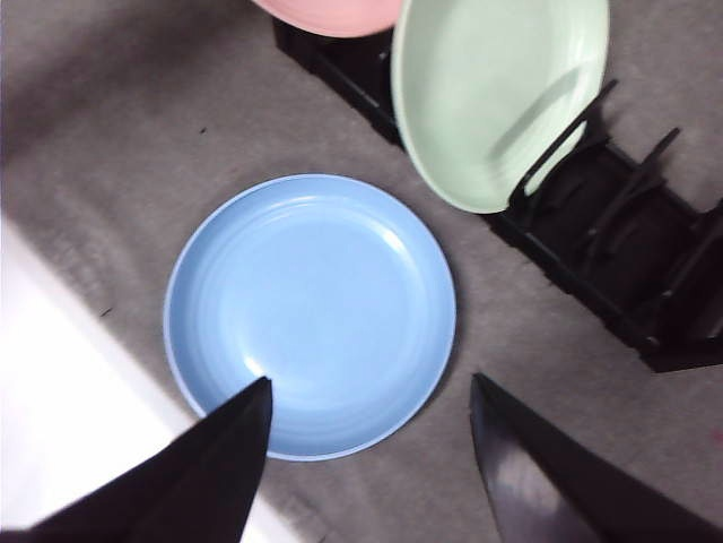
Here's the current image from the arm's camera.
How far away does the rack near (610,242) sit from the point where this was shot? Report lengths in cm. Answer in a sentence.
Answer: Its depth is about 39.0 cm.
How far away does the blue plate near (311,311) sit from the point where this was shot? Report lengths in cm. Answer in a sentence.
Answer: Its depth is about 37.3 cm.
How far away does the green plate near (491,95) sit from the point where this was shot? Report lengths in cm. Answer in a sentence.
Answer: Its depth is about 37.6 cm.
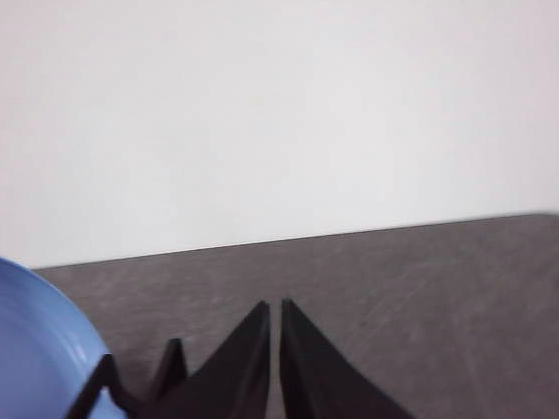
How far away does pixel (292,253) sit from the point where this was shot? Report lengths in cm. Answer in a sentence.
Answer: Its depth is about 70.2 cm.
How far away does the blue plate near (5,349) sit from the point where this was shot? Report lengths in cm. Answer in a sentence.
Answer: Its depth is about 33.1 cm.
How far away does pixel (518,348) sit from the point where this was shot? Report lengths in cm. Answer in a sentence.
Answer: Its depth is about 41.1 cm.
